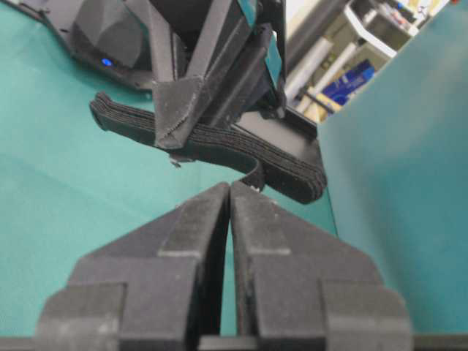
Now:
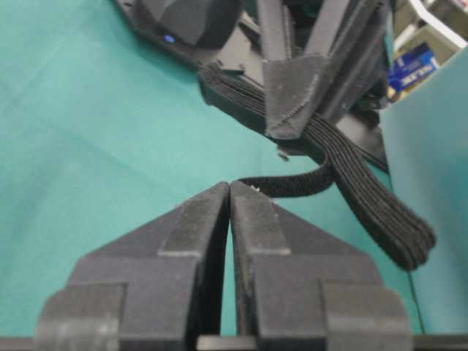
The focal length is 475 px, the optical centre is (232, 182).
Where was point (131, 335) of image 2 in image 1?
on the gripper
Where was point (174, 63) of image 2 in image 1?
[112, 85]
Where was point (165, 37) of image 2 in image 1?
[102, 61]
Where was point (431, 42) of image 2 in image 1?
[372, 58]
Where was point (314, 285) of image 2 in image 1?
on the gripper
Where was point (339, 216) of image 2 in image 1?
hidden
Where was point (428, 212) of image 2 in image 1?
[361, 215]
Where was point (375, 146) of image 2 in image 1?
[315, 158]
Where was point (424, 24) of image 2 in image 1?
[364, 42]
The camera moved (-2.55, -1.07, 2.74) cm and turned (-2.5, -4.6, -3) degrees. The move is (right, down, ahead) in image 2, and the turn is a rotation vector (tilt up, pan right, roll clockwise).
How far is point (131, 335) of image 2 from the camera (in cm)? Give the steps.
In image 1: it moves with the camera, so can't triangulate
Estimated depth ≈ 7.6 cm
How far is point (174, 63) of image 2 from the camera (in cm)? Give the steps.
In image 1: (112, 85)
Lens distortion: small
Corrected for the turn = (112, 85) rotated by (2.5, 4.6, 3) degrees = (157, 60)
Disparity in x = 157 − 174 = -17 px
Pixels from centre = 157 − 232 = -75 px
Depth = (focal length × move right − pixels from centre × move ahead) / disparity = (475 × (-2.55) − (-75) × 2.74) / (-17) = (-1211.25 − (-205.5)) / (-17) = -1005.75 / (-17) = 59.2 cm
